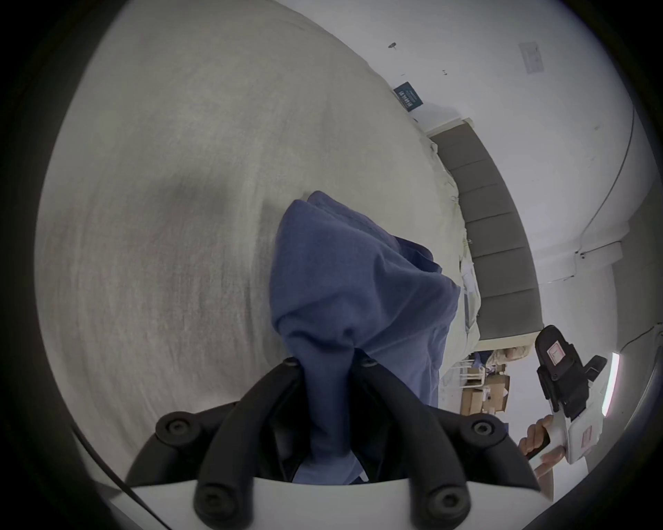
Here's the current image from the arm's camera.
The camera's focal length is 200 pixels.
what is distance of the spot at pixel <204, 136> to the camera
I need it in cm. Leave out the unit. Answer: 8.5
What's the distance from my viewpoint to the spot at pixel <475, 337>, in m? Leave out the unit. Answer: 0.565
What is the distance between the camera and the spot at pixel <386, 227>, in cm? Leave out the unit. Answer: 22.3
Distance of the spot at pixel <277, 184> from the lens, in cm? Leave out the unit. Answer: 12.2
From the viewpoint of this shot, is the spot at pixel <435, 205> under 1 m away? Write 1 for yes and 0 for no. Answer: 1
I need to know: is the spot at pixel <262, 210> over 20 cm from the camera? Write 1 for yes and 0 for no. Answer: 0
